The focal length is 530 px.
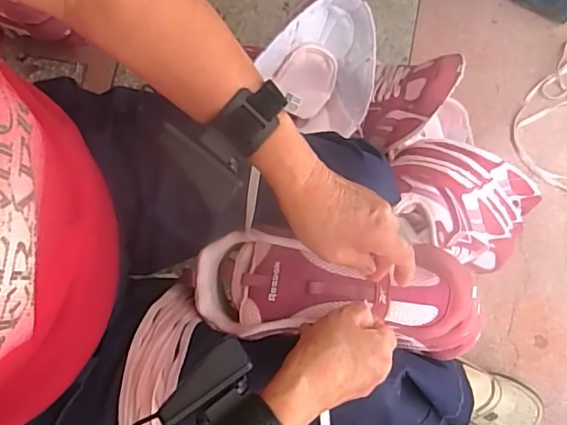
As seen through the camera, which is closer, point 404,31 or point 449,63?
point 449,63

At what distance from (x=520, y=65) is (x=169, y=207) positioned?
781 millimetres

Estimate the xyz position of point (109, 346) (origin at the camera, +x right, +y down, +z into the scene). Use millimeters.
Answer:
(-162, 125, 500)

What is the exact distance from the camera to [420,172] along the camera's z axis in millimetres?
684

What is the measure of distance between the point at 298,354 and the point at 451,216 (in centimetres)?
36.9

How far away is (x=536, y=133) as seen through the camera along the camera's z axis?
0.951 meters

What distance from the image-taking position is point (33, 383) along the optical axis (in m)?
0.378

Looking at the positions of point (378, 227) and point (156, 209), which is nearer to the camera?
point (378, 227)

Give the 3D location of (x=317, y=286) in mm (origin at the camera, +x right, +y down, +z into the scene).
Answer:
(30, 63, 453)

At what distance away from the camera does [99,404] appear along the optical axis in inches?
18.47

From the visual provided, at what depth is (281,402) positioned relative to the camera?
348 mm

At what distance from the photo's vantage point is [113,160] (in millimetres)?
488

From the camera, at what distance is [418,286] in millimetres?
460

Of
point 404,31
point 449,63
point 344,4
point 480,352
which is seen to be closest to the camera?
point 344,4

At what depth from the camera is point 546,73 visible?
0.975 m

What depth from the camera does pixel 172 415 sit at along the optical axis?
0.361 m

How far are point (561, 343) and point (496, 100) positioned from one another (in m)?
0.445

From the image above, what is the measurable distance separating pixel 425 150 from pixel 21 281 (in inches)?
22.30

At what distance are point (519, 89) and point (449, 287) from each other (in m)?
0.656

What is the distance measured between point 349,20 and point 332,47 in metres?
0.039

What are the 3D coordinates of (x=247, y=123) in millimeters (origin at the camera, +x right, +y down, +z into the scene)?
(-24, -60, 356)

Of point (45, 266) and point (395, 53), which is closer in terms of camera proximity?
point (45, 266)

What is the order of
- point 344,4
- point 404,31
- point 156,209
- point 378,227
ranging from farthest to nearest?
1. point 404,31
2. point 344,4
3. point 156,209
4. point 378,227
